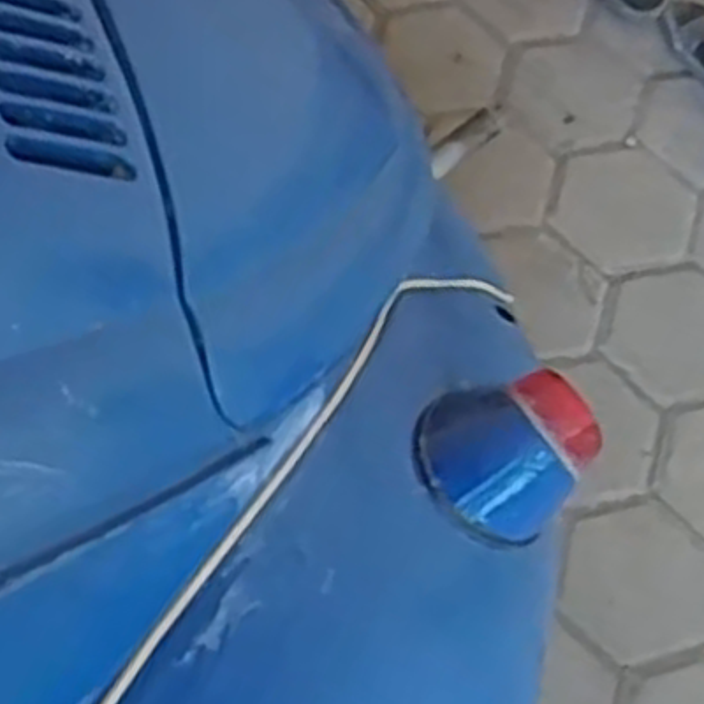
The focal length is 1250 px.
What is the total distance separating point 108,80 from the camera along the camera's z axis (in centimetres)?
64.0

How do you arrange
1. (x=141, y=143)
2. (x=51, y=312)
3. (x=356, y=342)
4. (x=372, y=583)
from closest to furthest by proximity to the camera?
(x=51, y=312), (x=141, y=143), (x=372, y=583), (x=356, y=342)

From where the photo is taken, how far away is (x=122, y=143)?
2.091 ft

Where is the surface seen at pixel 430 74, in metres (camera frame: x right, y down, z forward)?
(0.111, -0.394, 1.787)

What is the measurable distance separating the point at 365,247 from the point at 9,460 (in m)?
0.513

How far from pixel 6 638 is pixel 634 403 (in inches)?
45.15

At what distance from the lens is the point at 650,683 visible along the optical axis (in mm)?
1430

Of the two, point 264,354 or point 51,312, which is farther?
point 264,354

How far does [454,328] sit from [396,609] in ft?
1.180

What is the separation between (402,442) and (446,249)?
0.351 m

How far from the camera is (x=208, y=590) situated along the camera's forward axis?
699mm

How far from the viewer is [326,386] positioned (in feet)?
2.776

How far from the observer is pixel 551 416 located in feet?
3.073

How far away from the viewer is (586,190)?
172.6 centimetres

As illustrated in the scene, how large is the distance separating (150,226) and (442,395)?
14.60 inches

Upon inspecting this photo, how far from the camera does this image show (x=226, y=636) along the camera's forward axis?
684mm

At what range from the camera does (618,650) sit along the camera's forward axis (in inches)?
56.80

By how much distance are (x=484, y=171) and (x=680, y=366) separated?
37.1 cm

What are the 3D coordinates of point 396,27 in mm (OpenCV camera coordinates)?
(64, -467, 1808)

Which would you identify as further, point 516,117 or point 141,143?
point 516,117

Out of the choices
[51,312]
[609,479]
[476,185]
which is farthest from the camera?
[476,185]

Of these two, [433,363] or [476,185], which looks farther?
[476,185]

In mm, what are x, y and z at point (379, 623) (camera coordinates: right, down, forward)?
(17, 166, 758)
